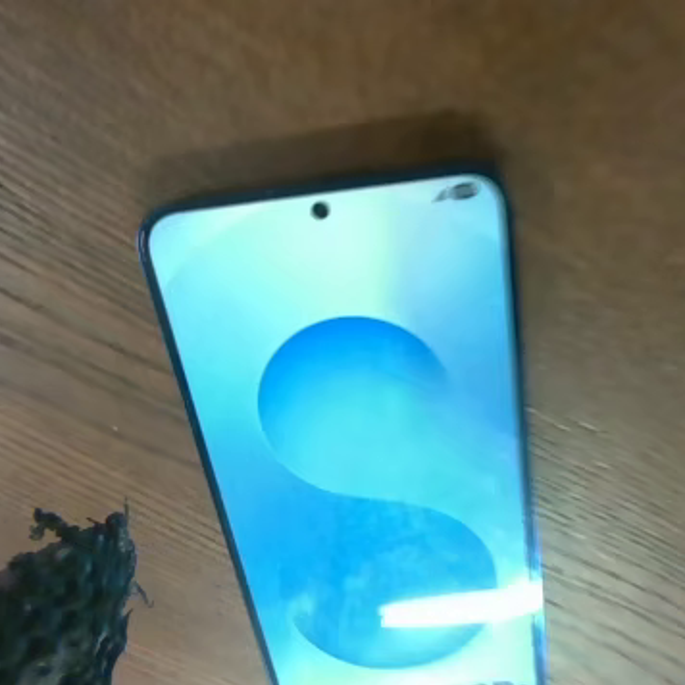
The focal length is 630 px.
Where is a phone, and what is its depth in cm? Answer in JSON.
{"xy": [329, 287], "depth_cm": 13.3}
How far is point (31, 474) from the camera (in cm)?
15.6
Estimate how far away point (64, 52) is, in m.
0.123
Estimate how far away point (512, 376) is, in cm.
14.4
